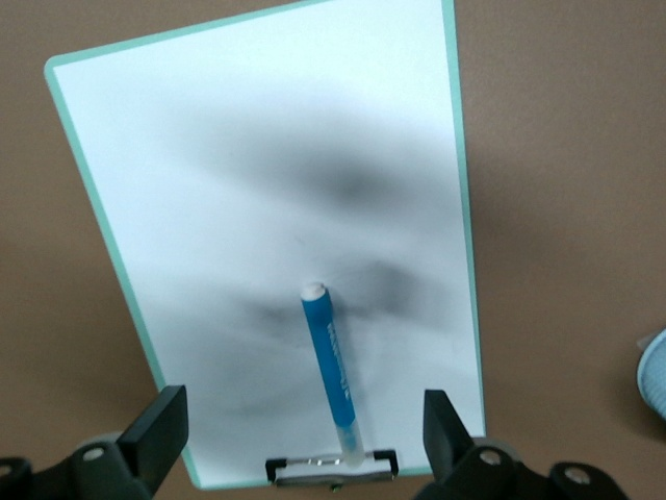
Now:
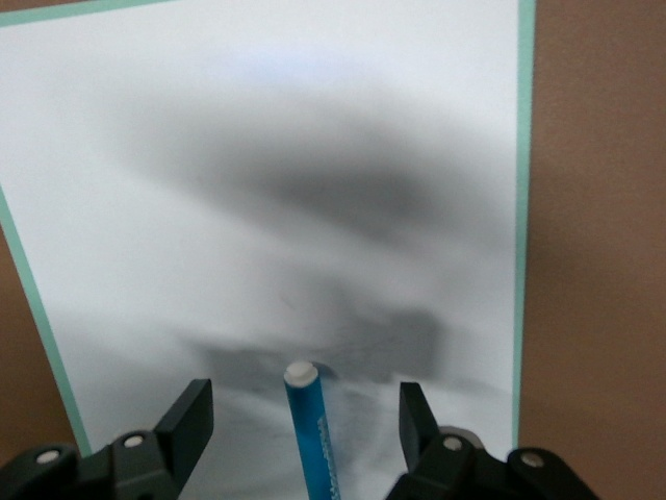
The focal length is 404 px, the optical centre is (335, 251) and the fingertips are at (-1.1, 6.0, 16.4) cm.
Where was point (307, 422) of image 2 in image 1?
[319, 327]
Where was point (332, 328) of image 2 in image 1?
[333, 258]
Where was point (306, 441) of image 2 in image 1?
[319, 341]
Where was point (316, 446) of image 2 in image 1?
[328, 346]
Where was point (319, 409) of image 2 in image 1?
[328, 318]
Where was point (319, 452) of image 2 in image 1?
[330, 351]
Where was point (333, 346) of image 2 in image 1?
[335, 271]
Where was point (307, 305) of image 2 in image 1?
[314, 241]
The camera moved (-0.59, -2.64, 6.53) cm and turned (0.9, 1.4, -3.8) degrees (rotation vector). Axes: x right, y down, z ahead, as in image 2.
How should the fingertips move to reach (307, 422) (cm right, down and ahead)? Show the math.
Match in image 1: (319, 327)
Lens distortion: small
Corrected for the turn = (319, 327) rotated by (-0.9, -1.4, 3.8) degrees = (304, 332)
Disparity in y = 332 - 422 = -90 px
Pixels from centre = 332 - 251 = 81 px
Depth = (focal length * move down - pixels from centre * move ahead) / disparity = (404 * (-2.64) - 81 * 6.53) / (-90) = (-1066.56 - 528.93) / (-90) = -1595.49 / (-90) = 17.7 cm
Right of the camera = (x - centre x) * depth / focal length = (307 - 335) * 17.7 / 404 = -1.2 cm
Down from the camera = (y - centre y) * depth / focal length = (422 - 251) * 17.7 / 404 = 7.5 cm
From the fingertips = (right, down, depth) - fingertips = (-1.2, 7.5, 17.7) - (-1.1, 6.0, 16.4) = (-0.1, 1.5, 1.3) cm
Would closing now pinch that exact spot? maybe
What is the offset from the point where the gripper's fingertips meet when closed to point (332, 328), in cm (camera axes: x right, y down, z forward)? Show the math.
Match in image 1: (333, 258)
Lens distortion: small
Corrected for the turn = (333, 258) rotated by (-0.9, -1.4, 3.8) degrees = (322, 264)
Disparity in y = 264 - 328 = -64 px
Pixels from centre = 264 - 251 = 13 px
Depth = (focal length * move down - pixels from centre * move ahead) / disparity = (404 * (-2.64) - 13 * 6.53) / (-64) = (-1066.56 - 84.89) / (-64) = -1151.45 / (-64) = 18.0 cm
Right of the camera = (x - centre x) * depth / focal length = (332 - 335) * 18.0 / 404 = -0.1 cm
Down from the camera = (y - centre y) * depth / focal length = (328 - 251) * 18.0 / 404 = 3.4 cm
From the fingertips = (right, down, depth) - fingertips = (-0.1, 3.4, 18.0) - (-1.1, 6.0, 16.4) = (1.0, -2.6, 1.6) cm
Would closing now pinch that exact spot? no
